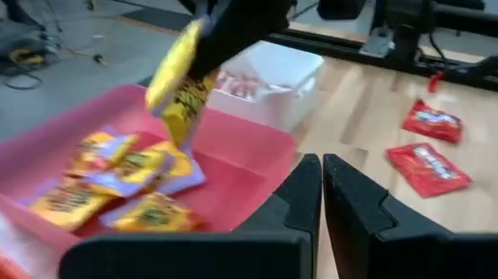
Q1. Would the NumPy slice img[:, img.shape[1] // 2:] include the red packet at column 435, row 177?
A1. yes

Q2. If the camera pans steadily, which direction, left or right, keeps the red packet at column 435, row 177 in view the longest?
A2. right

